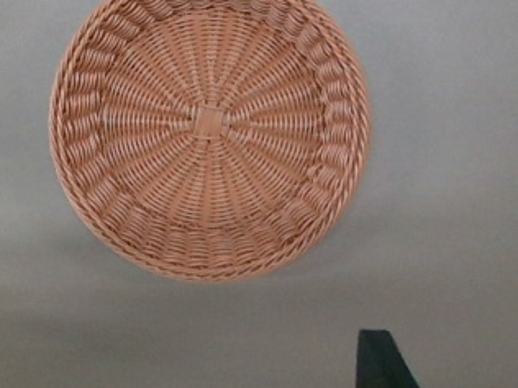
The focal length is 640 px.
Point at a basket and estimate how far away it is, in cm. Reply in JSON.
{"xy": [212, 126], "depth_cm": 62.2}
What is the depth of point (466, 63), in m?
0.626
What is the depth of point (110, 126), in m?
0.625
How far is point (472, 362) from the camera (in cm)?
65.3
